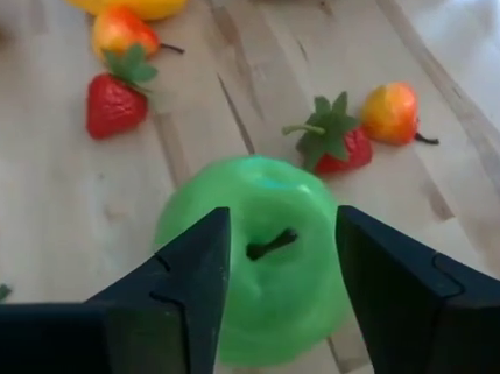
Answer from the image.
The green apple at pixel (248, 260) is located 0.02 m from the end effector's fingertips.
